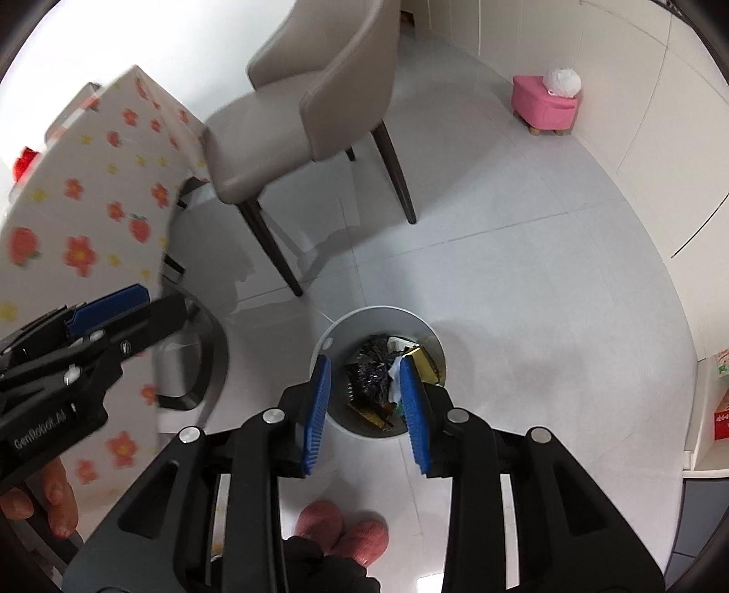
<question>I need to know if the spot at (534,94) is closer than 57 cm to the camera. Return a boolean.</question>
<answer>False</answer>
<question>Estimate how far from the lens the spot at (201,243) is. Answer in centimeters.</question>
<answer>Maybe 107.3 cm.</answer>
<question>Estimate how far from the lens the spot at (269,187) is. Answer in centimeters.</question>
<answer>Depth: 110.3 cm.</answer>
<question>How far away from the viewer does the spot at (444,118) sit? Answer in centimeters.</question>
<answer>The spot at (444,118) sits about 111.2 cm away.</answer>
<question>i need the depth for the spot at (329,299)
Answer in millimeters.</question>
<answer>Estimated at 827 mm.</answer>
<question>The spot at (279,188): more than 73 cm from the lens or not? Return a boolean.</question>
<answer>True</answer>
